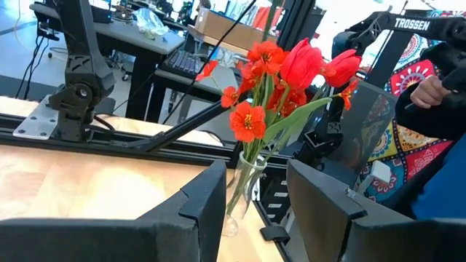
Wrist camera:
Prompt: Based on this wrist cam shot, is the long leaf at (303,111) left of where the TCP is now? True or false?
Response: false

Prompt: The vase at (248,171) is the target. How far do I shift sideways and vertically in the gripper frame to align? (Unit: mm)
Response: right: 9 mm, down: 115 mm

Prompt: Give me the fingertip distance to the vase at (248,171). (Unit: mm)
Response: 241 mm

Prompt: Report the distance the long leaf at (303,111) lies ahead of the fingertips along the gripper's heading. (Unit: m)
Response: 0.172 m

